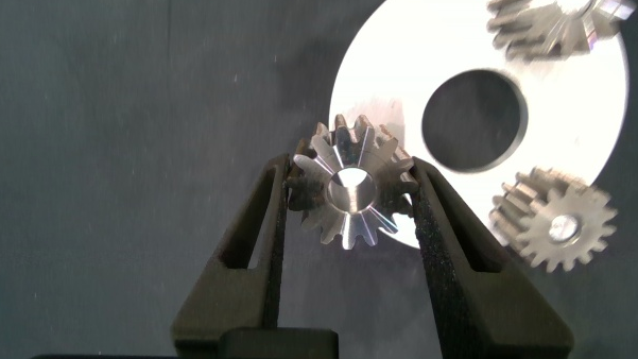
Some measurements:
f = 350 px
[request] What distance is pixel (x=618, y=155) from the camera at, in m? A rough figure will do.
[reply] Maybe 0.17 metres.
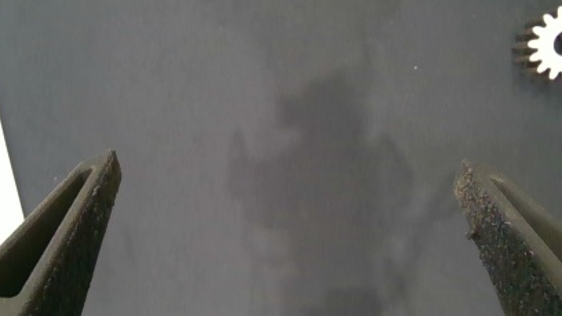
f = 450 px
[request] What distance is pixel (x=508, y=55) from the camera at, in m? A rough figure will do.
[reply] Maybe 0.30 metres.
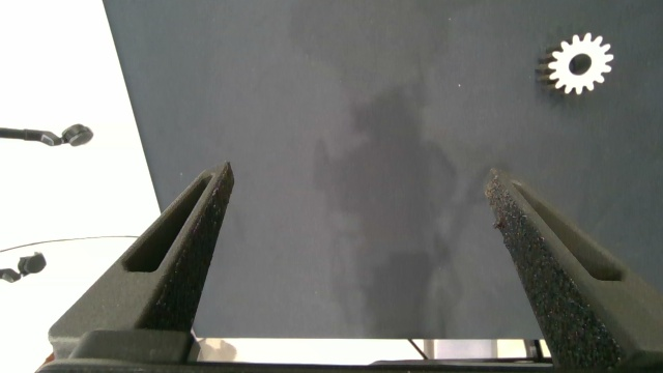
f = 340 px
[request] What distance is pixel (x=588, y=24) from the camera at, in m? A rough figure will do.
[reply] Maybe 0.26 metres.
